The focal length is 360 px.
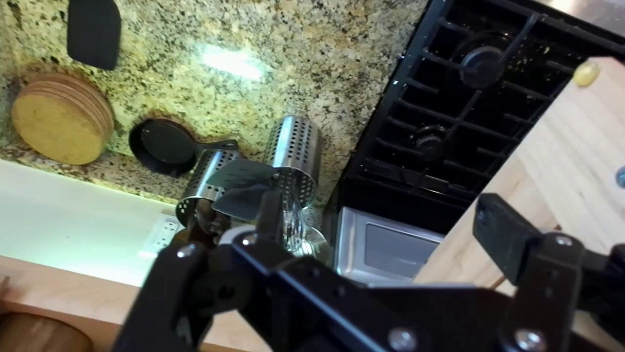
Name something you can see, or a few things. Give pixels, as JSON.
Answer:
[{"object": "door", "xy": [547, 171]}]

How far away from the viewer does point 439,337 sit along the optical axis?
8.0 centimetres

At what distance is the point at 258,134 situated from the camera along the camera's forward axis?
2.703ft

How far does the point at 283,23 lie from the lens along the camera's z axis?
660 mm

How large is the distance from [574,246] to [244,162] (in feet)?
1.591

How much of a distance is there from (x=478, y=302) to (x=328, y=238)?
0.721m

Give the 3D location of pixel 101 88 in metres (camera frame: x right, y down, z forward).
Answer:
(-0.460, -0.191, 0.773)

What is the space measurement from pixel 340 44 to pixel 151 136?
480mm

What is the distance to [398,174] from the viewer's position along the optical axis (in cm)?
85.8

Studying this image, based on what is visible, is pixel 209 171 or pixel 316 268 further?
pixel 209 171

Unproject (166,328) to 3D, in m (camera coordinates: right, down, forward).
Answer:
(-0.033, 0.034, 0.079)

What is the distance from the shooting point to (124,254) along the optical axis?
72.4cm

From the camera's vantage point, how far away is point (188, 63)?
724 millimetres

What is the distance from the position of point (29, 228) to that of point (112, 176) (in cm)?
18.7

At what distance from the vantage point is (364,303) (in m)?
0.080

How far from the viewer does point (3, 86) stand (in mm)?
738

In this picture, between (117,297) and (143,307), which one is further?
(117,297)

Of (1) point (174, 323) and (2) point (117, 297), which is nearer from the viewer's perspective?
(1) point (174, 323)
